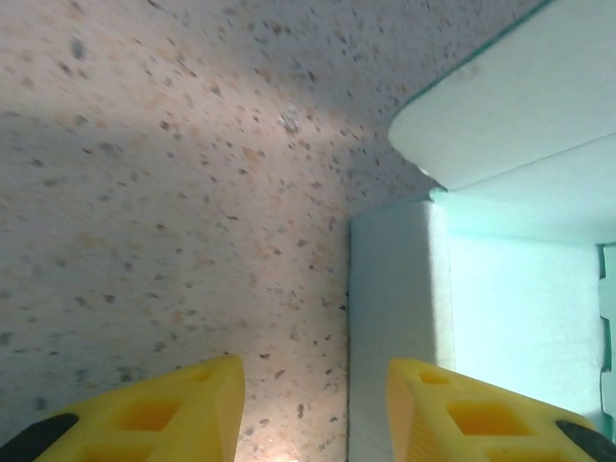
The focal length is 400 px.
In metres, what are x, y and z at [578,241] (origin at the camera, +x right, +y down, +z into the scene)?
(0.128, 0.005, 0.184)

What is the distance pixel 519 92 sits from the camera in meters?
0.068

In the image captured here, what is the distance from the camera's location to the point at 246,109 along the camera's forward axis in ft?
0.417

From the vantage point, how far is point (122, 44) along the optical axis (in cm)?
11.3

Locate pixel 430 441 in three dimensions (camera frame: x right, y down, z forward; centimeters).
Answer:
(1.9, 3.3, 6.2)

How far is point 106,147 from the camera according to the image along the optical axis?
0.109 m

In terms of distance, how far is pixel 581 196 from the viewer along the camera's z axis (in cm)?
11.1

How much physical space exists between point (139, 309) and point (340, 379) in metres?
0.069

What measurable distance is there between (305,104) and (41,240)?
0.293 feet

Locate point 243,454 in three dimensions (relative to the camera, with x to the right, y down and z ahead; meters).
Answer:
(-0.019, 0.067, 0.117)

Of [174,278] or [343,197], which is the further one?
[343,197]

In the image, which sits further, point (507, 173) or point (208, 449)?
point (507, 173)

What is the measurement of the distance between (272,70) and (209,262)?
67mm

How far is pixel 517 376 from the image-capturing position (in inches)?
6.55

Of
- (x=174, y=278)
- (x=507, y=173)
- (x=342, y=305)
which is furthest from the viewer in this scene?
(x=342, y=305)

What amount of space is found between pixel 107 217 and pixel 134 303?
25mm

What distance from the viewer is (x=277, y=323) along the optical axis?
0.125m

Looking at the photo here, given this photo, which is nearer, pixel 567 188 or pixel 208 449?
pixel 208 449

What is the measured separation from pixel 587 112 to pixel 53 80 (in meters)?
0.124

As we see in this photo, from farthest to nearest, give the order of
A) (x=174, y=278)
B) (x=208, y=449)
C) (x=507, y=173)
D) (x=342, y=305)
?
(x=342, y=305) > (x=174, y=278) > (x=507, y=173) > (x=208, y=449)

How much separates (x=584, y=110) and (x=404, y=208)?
5.1cm

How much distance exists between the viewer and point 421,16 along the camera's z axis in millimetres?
163

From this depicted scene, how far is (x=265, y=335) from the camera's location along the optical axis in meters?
0.123
